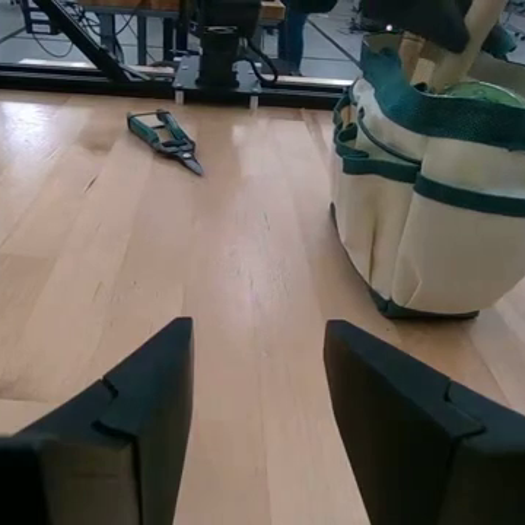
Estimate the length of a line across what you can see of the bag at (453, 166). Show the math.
Actual size ≈ 18.3 cm
Opposite edges: (394, 315), (496, 60)
Apparent size = sqrt((496 - 394)^2 + (315 - 60)^2) = 275 px
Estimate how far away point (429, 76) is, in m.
0.312
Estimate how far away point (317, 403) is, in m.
0.256
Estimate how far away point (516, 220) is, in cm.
25.0
